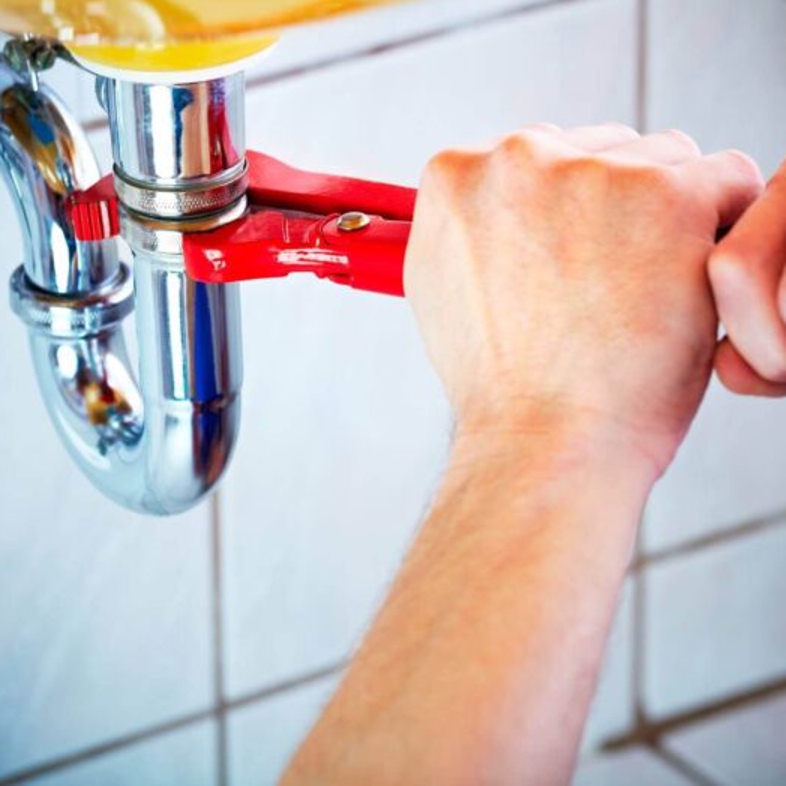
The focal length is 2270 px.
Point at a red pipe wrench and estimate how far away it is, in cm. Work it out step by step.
Pixel: (285, 228)
Endpoints: (69, 216), (408, 234)
Apparent size = sqrt((408 - 69)^2 + (234 - 216)^2) = 339 px
True size: about 10.7 cm
Distance = focal length * true size / apparent size = 2270 * 10.7 / 339 = 71.6 cm
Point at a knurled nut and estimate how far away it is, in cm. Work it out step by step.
Pixel: (182, 195)
Endpoints: (119, 198), (245, 191)
Apparent size = sqrt((245 - 119)^2 + (198 - 191)^2) = 126 px
True size: about 4.0 cm
Distance = focal length * true size / apparent size = 2270 * 4.0 / 126 = 72.1 cm
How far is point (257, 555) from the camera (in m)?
1.055
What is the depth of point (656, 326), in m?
0.696
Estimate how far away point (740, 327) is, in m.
0.687
